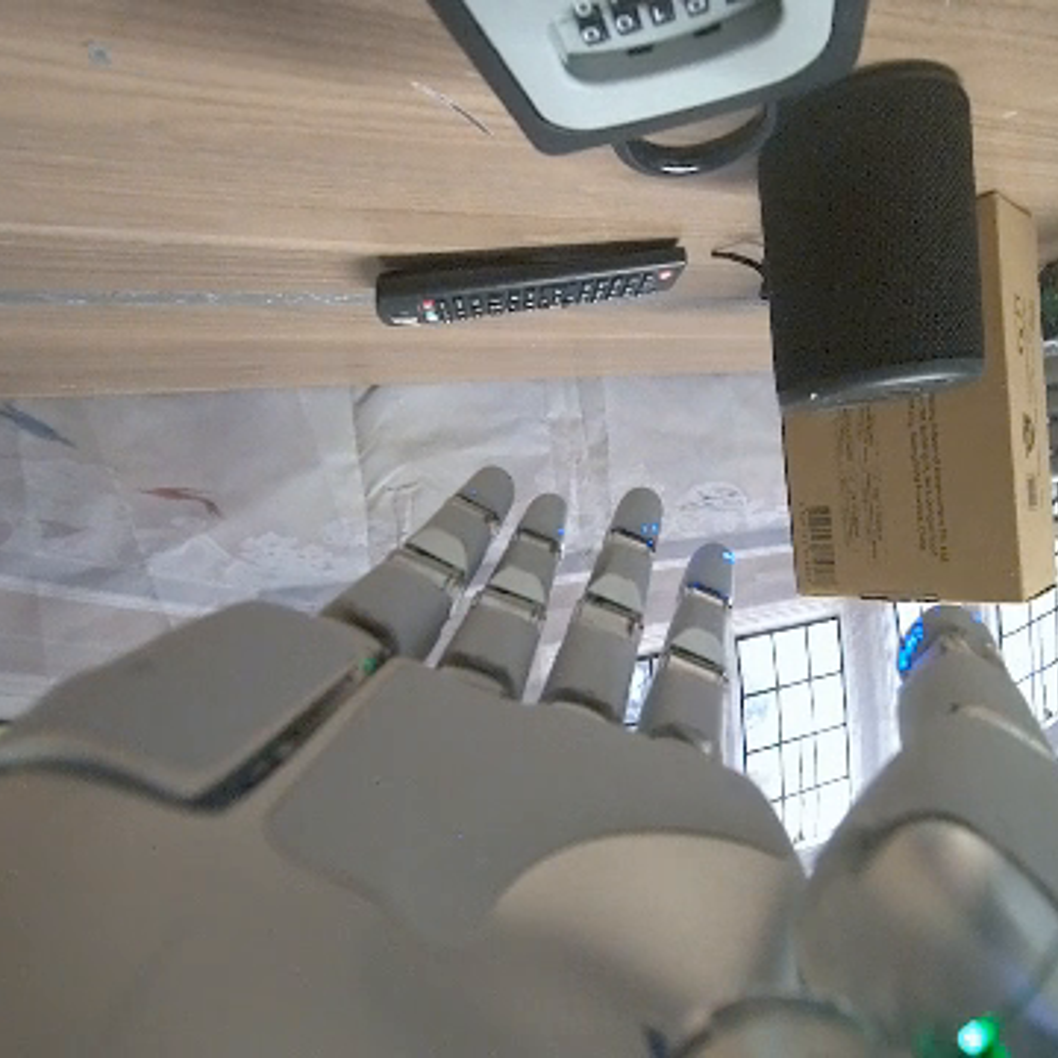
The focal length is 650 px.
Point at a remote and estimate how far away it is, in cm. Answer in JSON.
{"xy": [471, 289], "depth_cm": 34.4}
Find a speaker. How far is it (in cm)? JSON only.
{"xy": [871, 186], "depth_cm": 23.5}
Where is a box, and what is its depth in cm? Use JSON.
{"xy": [915, 468], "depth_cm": 39.1}
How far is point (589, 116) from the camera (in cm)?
16.1
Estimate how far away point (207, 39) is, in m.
0.179
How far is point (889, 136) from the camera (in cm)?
23.1
